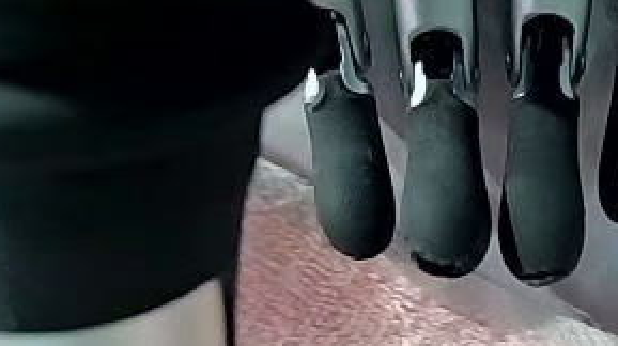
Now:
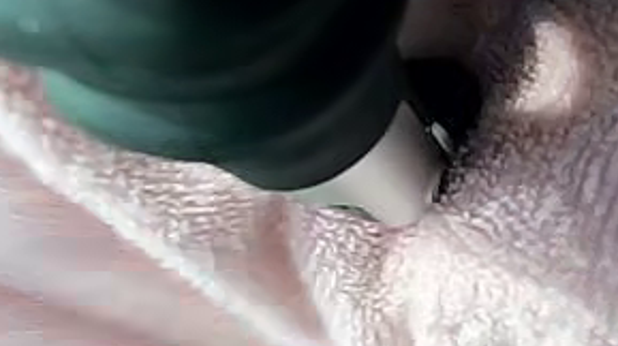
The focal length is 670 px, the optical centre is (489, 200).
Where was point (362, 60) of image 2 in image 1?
on the gripper
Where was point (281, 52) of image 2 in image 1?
on the gripper
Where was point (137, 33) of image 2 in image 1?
on the gripper
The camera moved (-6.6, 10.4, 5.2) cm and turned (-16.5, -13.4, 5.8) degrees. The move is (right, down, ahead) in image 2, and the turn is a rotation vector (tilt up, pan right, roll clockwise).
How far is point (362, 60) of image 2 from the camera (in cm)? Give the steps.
Same point in image 1: it moves with the camera, so can't triangulate
Depth by eye ≈ 6.9 cm
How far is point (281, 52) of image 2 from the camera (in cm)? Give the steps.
Same point in image 1: it moves with the camera, so can't triangulate
Depth by eye ≈ 5.9 cm
